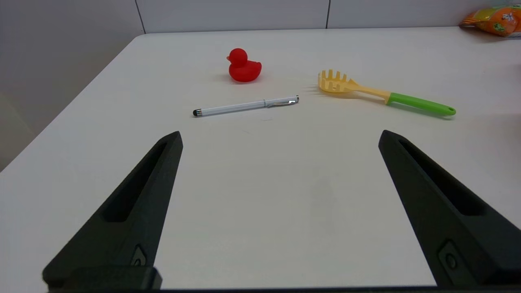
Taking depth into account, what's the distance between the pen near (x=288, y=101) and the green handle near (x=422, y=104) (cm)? 16.7cm.
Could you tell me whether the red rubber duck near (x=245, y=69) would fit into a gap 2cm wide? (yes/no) No.
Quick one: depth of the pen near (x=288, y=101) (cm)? 35.0cm.
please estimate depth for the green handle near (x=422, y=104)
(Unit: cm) 32.4cm.
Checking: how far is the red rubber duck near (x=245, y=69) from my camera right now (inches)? 15.3in.
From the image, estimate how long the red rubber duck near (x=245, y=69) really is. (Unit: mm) 52mm.
